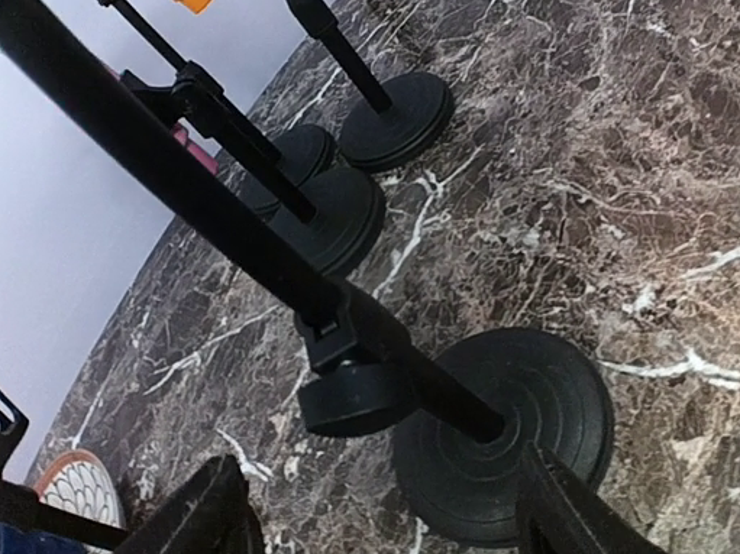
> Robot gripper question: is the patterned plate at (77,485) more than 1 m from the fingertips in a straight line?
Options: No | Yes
No
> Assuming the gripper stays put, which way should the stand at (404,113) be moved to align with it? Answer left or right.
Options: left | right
left
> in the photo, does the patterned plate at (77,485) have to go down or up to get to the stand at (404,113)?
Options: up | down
up
